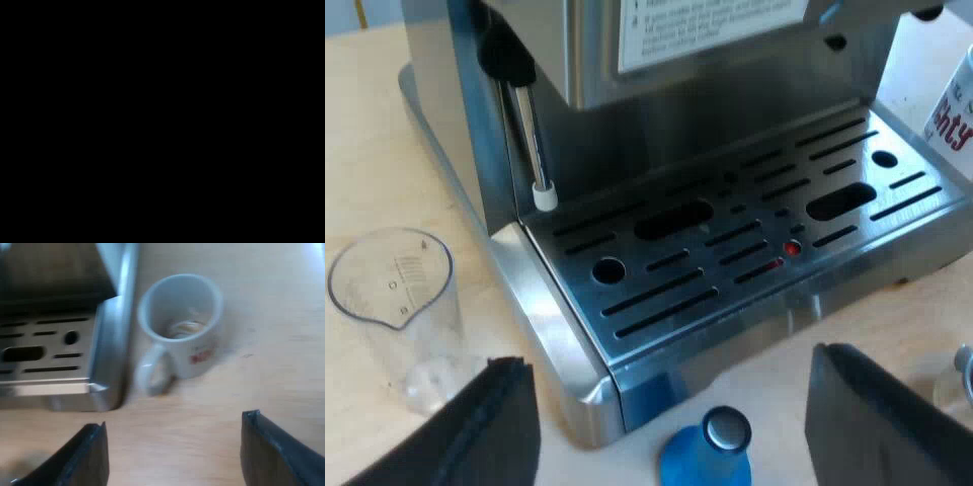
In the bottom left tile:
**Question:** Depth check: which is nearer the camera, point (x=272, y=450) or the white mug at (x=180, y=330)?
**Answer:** point (x=272, y=450)

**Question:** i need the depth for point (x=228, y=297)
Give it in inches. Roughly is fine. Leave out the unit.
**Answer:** 17

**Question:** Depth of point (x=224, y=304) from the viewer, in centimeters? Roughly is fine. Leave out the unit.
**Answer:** 42

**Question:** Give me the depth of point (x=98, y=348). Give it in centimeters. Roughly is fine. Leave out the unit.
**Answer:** 35

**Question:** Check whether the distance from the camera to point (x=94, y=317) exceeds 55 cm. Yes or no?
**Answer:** no

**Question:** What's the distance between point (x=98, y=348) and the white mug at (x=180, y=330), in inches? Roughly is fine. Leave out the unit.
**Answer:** 4

